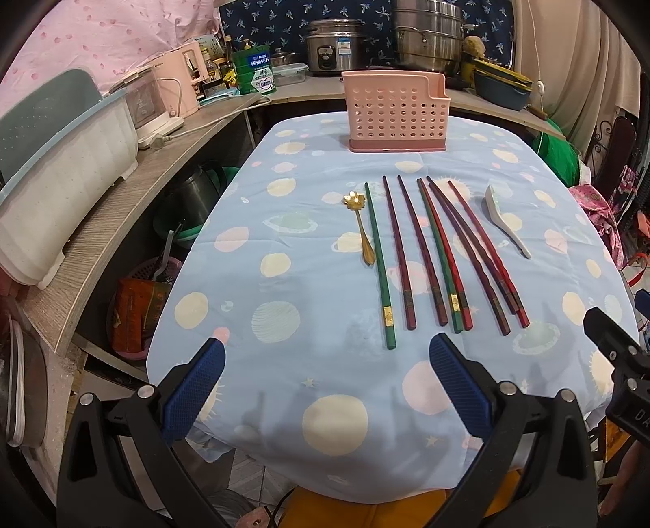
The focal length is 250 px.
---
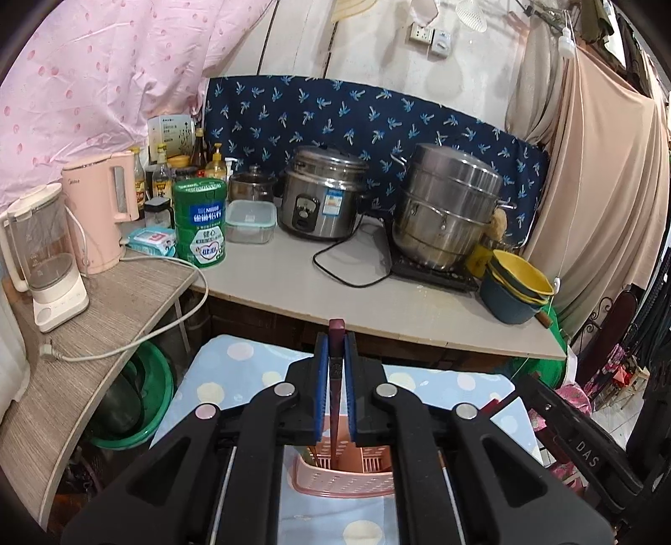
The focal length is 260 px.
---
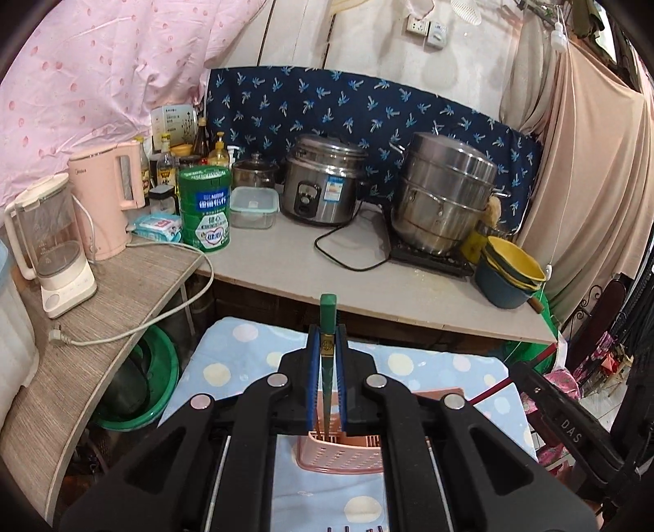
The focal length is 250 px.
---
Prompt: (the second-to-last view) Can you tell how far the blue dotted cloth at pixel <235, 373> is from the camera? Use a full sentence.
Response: Seen from the camera, the blue dotted cloth at pixel <235, 373> lies at a depth of 39.0 cm.

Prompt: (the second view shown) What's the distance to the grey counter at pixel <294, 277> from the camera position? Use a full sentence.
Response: Along the camera's viewing axis, the grey counter at pixel <294, 277> is 59.6 cm out.

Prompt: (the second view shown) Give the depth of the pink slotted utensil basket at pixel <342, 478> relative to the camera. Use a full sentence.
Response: Along the camera's viewing axis, the pink slotted utensil basket at pixel <342, 478> is 18.9 cm out.

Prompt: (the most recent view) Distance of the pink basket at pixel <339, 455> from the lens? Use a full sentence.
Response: The pink basket at pixel <339, 455> is at a depth of 20.6 cm.

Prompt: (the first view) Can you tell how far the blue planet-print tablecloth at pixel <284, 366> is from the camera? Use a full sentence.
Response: The z-distance from the camera to the blue planet-print tablecloth at pixel <284, 366> is 20.2 cm.

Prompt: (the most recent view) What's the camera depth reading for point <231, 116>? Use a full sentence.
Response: The estimated depth of point <231, 116> from the camera is 86.2 cm.

